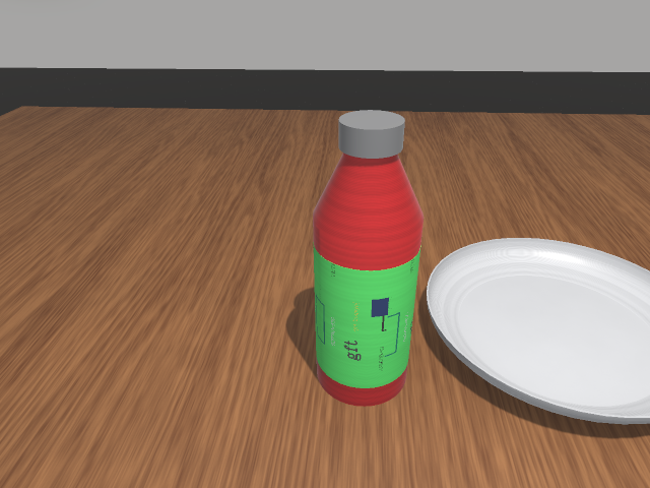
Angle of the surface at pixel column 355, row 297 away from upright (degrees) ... 0°
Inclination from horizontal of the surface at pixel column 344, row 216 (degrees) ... 65°
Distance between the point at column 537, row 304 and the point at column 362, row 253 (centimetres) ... 19.0cm
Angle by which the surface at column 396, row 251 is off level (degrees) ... 90°
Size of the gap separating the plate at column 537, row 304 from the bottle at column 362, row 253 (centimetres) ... 2.1cm
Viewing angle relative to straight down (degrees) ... 59°
